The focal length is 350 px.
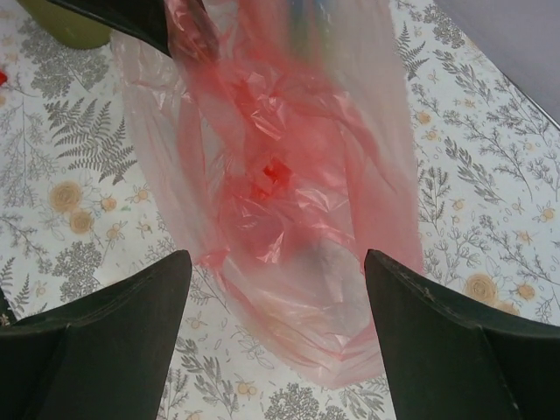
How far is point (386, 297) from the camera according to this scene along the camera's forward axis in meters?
0.122

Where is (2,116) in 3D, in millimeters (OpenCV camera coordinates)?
(-372, -130, 455)

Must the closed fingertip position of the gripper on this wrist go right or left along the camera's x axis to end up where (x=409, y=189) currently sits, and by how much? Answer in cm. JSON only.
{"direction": "right", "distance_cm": 16.9}

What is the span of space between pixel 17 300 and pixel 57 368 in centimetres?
43.9

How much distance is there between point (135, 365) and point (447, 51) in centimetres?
55.7

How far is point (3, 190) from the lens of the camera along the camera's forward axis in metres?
0.431

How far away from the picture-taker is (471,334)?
6.8 cm

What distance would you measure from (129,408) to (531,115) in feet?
1.872

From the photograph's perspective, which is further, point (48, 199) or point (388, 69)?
point (388, 69)

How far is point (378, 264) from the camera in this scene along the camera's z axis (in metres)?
0.133

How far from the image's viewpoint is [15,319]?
1.299 feet

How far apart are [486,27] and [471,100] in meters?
0.112

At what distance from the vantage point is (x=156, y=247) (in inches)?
16.45

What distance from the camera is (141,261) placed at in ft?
1.357

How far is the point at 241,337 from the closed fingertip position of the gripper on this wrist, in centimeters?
27.9

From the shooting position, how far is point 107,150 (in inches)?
17.54

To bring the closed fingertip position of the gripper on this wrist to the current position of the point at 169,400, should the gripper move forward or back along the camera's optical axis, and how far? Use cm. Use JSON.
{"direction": "forward", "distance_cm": 22.9}

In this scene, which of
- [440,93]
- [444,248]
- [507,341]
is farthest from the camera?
[440,93]

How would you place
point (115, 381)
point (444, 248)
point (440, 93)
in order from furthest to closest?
point (440, 93)
point (444, 248)
point (115, 381)

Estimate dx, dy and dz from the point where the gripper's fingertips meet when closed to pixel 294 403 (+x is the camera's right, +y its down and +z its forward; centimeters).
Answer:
(1.7, 19.2, 23.1)

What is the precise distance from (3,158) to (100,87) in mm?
154

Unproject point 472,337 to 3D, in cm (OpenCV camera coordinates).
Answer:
(3.8, 2.4, 6.7)

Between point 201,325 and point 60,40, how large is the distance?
1.413 ft

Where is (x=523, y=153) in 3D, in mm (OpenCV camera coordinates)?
(325, -81, 455)

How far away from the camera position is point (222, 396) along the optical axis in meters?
0.380

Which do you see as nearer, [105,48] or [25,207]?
[25,207]

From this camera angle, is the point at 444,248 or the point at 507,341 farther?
the point at 444,248
